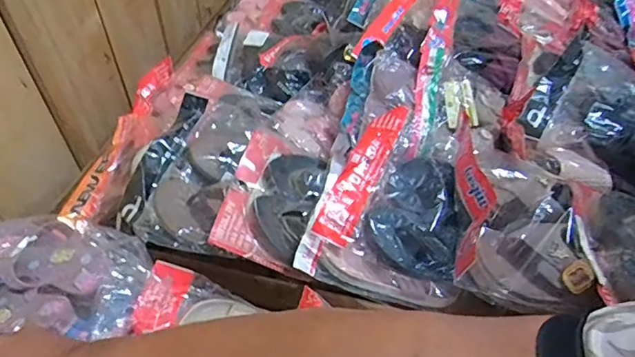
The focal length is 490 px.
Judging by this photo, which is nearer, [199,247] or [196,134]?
[199,247]

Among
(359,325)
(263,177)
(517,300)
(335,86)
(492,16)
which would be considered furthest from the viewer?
(492,16)

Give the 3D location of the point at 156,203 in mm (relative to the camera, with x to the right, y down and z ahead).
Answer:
(-224, 35, 678)

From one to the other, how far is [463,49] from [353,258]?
1.553 ft

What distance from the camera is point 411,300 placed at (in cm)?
66.7

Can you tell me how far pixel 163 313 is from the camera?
1.929 ft

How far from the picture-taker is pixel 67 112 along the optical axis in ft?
3.109

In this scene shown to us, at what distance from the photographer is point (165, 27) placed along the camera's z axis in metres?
1.218

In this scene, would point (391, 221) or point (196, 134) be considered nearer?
point (391, 221)

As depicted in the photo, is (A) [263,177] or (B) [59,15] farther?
(B) [59,15]

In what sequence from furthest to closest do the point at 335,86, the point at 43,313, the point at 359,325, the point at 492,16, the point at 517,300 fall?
1. the point at 492,16
2. the point at 335,86
3. the point at 517,300
4. the point at 43,313
5. the point at 359,325

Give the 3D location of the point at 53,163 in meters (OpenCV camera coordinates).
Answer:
(-0.514, -0.029, 0.948)

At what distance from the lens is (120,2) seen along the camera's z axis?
1.029 m

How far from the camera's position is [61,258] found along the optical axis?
601mm

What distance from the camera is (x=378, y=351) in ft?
0.932

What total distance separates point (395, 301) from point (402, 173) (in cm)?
18.3

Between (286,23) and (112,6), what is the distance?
36.4cm

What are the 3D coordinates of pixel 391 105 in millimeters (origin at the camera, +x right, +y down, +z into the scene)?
(121, -120, 802)

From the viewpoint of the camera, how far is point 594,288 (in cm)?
62.0

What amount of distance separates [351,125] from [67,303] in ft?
1.449

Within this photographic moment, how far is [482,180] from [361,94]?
27.0 cm

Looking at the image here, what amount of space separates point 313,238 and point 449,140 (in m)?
0.298

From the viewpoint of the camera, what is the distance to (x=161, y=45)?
3.995 feet
